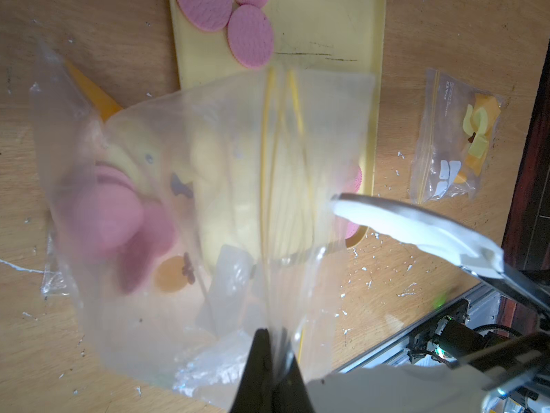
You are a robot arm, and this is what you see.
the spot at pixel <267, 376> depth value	7 centimeters
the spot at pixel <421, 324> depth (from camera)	48 centimeters
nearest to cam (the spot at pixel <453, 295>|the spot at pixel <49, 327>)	the spot at pixel <49, 327>
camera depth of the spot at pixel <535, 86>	51 centimeters
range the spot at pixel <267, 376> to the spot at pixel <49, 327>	21 centimeters
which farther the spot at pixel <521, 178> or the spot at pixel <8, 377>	the spot at pixel <521, 178>
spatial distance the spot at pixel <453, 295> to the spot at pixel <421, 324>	12 centimeters
